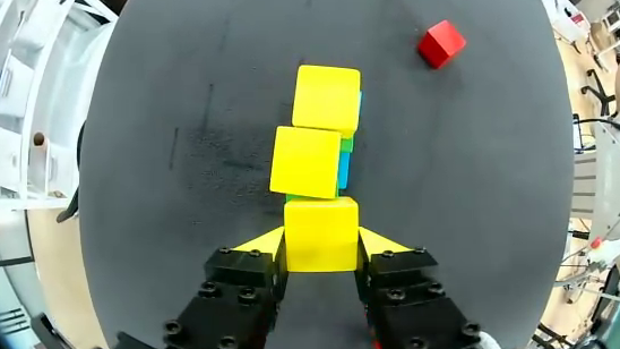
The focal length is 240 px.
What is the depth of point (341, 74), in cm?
11.4
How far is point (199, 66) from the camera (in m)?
0.21
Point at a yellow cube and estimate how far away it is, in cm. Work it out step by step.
Position in the image: (321, 228)
Edges: (285, 234), (358, 234)
Size in the image = 358 − 285 = 73 px
Actual size ≈ 3.1 cm
Distance = focal length × actual size / size in the image = 240 × 3.1 / 73 = 10.2 cm
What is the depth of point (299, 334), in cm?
17.4
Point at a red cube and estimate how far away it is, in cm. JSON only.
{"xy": [441, 41], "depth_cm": 17.8}
